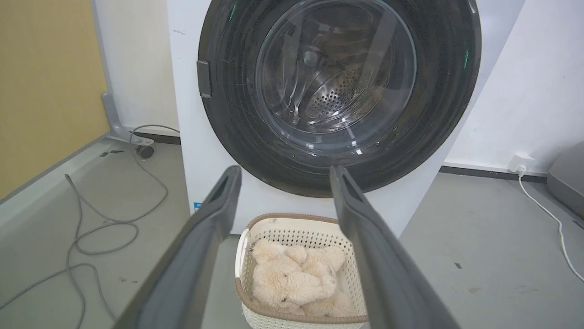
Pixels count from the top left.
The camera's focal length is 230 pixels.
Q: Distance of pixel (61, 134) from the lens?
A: Approx. 0.738 m
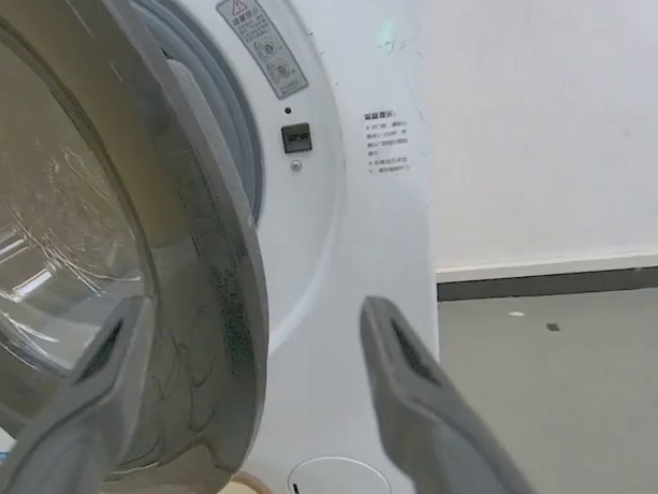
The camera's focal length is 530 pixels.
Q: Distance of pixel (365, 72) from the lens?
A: Approx. 0.381 m
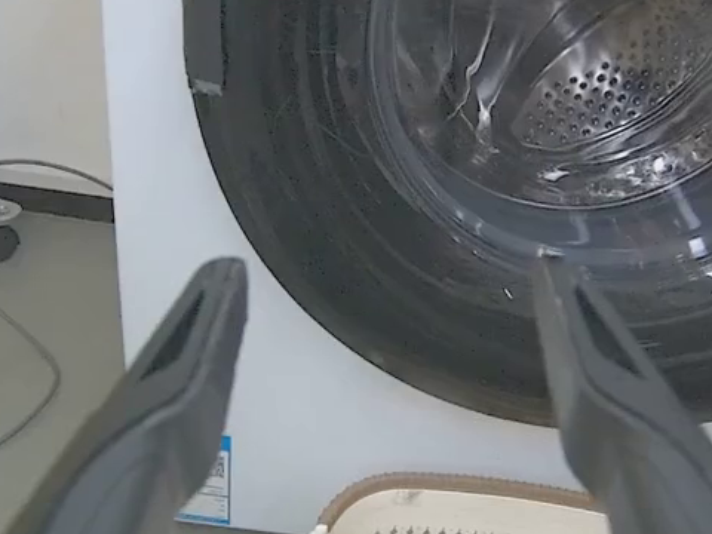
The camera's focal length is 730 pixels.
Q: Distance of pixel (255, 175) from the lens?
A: Approx. 0.429 m
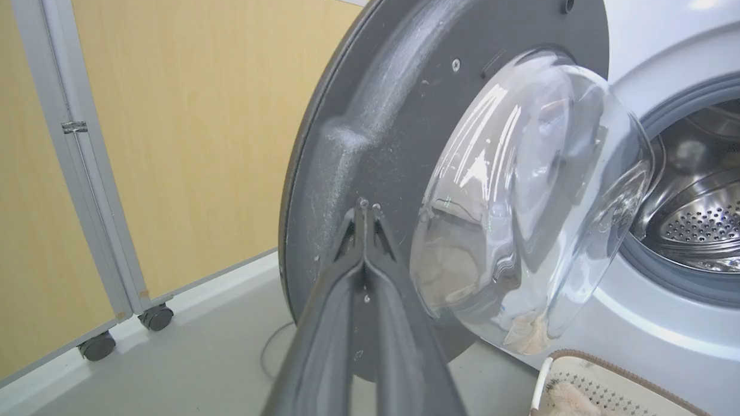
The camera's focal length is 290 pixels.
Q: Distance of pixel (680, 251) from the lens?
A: Approx. 0.690 m
